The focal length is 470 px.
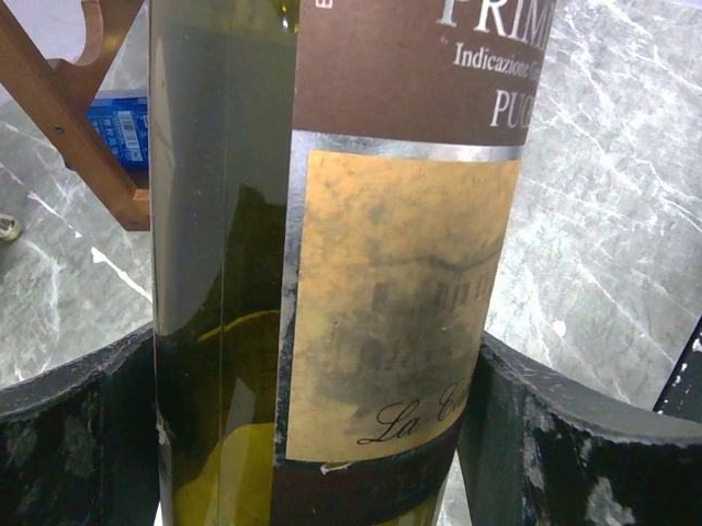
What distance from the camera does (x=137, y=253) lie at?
1.352ft

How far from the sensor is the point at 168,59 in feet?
0.25

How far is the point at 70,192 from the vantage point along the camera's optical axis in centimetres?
46.0

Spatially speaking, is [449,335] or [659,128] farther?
[659,128]

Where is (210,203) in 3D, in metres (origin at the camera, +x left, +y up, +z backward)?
(0.023, 0.010, -0.077)

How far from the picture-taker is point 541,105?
462 mm

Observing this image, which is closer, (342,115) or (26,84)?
(342,115)

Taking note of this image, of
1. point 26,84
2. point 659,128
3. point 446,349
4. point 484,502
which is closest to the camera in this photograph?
point 446,349

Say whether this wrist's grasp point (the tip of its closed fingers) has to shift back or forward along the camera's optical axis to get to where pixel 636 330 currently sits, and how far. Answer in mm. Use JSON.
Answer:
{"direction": "forward", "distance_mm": 188}

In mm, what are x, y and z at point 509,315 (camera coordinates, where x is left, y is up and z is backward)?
(-116, -38, -351)

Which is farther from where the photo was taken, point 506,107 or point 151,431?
point 151,431

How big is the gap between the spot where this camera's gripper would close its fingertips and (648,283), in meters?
0.31

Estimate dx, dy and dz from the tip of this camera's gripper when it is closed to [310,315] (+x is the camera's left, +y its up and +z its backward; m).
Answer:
(-0.004, 0.010, 0.074)

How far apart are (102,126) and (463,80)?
1.284 ft

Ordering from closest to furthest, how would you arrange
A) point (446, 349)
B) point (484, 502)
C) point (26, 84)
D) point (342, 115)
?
point (342, 115) → point (446, 349) → point (484, 502) → point (26, 84)

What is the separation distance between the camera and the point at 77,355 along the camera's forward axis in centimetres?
36.5

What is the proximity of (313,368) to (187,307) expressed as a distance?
26 mm

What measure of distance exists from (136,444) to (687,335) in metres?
0.36

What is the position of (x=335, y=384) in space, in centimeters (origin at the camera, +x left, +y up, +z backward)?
(0.3, -2.0, -7.9)

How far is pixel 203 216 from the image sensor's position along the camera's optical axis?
0.08 metres

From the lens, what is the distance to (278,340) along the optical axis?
7.8cm

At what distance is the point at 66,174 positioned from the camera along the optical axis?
0.47 meters

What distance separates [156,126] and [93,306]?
1.177 feet

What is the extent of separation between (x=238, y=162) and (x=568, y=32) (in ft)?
1.85

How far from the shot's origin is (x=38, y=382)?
0.09 m

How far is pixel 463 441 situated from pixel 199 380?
2.94 inches

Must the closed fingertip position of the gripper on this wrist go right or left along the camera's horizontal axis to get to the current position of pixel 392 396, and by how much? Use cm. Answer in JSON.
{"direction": "right", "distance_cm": 1.8}
